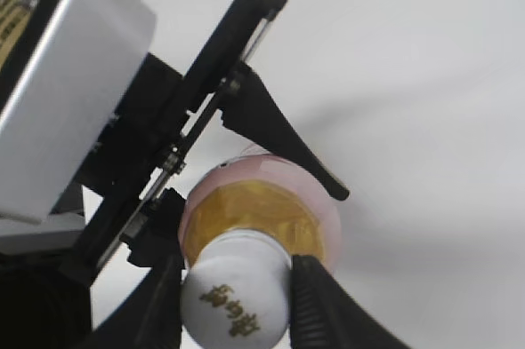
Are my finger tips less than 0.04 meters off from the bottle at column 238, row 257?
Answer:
yes
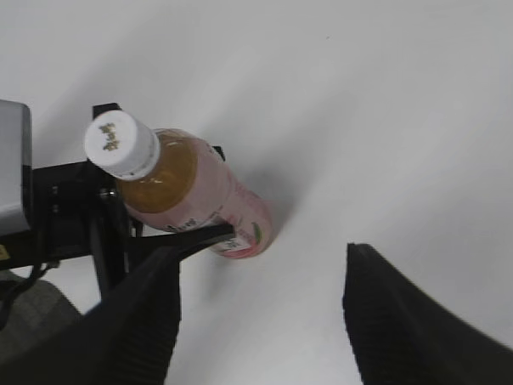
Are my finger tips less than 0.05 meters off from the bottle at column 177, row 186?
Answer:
no
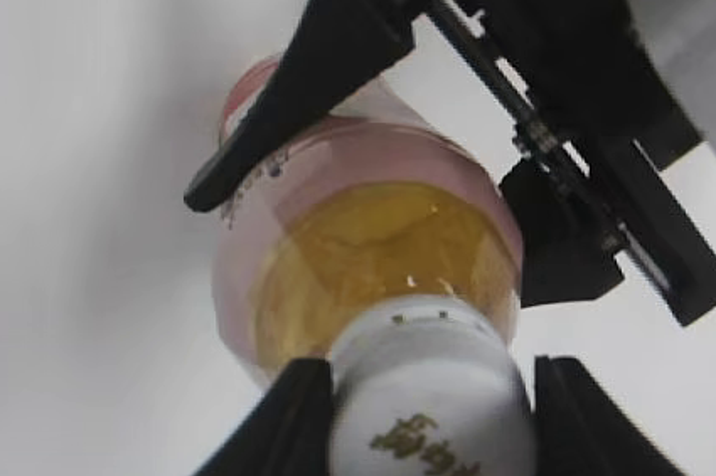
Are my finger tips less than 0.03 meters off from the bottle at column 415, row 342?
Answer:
yes
